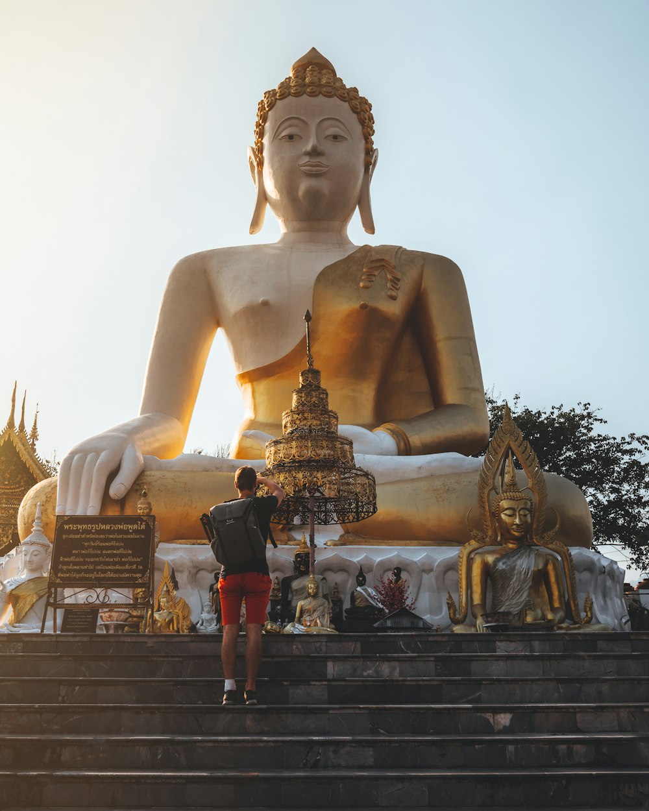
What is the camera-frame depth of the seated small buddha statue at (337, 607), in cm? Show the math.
Edges: (335, 582), (338, 631)
Physical span parallel to the image plane ~ 39.3 cm
Span in pixels = sqrt((338 - 335)**2 + (631 - 582)**2) = 49 px
Focal length ~ 980 px
Depth = focal length * physical span / span in pixels = 980 * 39.3 / 49 = 786.0 cm
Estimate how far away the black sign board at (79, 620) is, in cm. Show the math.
Edges: (62, 620), (97, 620)
Physical span parallel to the image plane ~ 27.6 cm
Span in pixels = 97 - 62 = 35 px
Depth = focal length * physical span / span in pixels = 980 * 27.6 / 35 = 772.8 cm
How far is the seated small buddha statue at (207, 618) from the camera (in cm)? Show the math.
Edges: (209, 599), (208, 633)
Physical span parallel to the image plane ~ 26.6 cm
Span in pixels = sqrt((209 - 208)**2 + (633 - 599)**2) = 34 px
Depth = focal length * physical span / span in pixels = 980 * 26.6 / 34 = 766.7 cm
